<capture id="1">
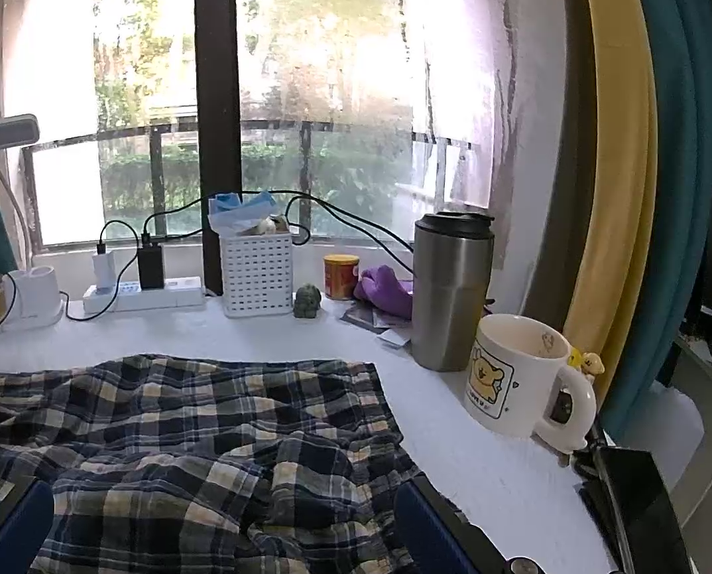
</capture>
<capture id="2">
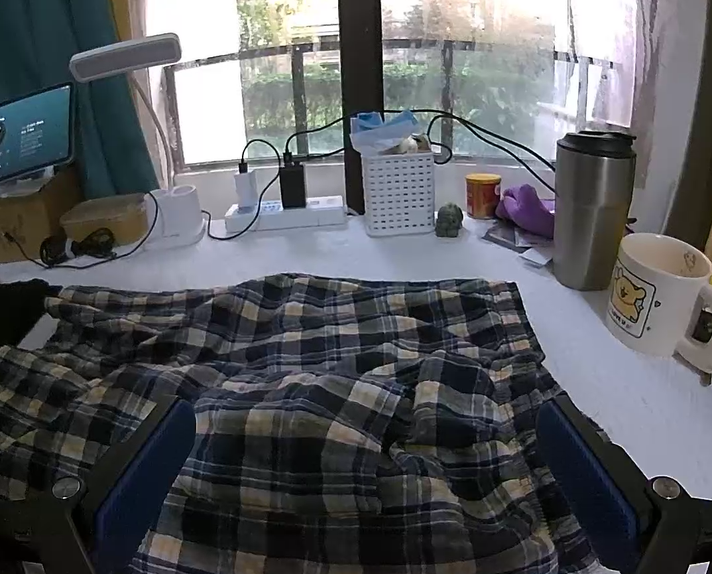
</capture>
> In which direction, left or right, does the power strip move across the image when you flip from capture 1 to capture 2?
right
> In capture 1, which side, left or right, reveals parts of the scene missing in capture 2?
right
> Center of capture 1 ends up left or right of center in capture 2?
right
